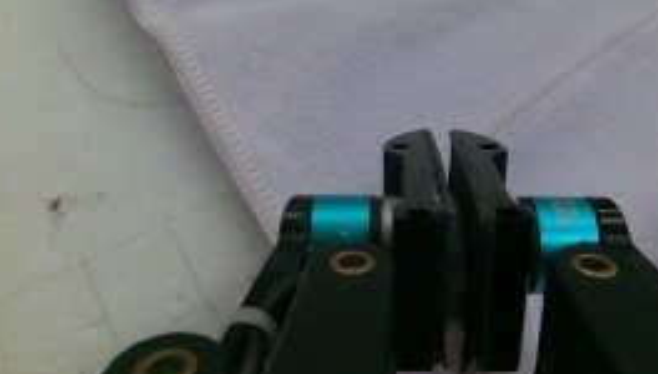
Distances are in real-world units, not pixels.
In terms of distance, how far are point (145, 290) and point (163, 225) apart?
1.6 centimetres

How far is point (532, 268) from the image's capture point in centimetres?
7.9

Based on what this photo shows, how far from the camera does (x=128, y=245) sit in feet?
0.439

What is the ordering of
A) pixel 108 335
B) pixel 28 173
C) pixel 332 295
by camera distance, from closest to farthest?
pixel 332 295 → pixel 108 335 → pixel 28 173

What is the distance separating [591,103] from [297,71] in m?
0.095

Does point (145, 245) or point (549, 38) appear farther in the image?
point (549, 38)

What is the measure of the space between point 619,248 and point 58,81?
15.0 centimetres

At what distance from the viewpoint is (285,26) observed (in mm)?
174

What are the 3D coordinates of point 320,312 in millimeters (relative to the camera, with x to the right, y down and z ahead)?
(-1, 15, 65)

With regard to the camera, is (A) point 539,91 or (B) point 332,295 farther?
(A) point 539,91

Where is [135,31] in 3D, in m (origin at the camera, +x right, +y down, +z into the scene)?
(-0.059, -0.048, 0.171)

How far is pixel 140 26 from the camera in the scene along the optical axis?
164mm

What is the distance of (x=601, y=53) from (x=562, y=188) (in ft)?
0.214

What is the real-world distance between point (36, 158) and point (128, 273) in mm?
42

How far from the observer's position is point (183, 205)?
14.0 cm

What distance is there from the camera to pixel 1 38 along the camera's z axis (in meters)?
0.167

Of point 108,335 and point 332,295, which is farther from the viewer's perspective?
point 108,335

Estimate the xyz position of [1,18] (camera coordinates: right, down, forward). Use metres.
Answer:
(-0.099, -0.051, 0.171)

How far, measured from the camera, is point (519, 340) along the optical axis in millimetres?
80

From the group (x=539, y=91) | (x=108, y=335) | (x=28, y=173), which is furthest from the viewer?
(x=539, y=91)

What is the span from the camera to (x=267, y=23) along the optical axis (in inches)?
6.83

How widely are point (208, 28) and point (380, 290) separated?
0.415ft

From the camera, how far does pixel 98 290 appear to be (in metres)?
0.128
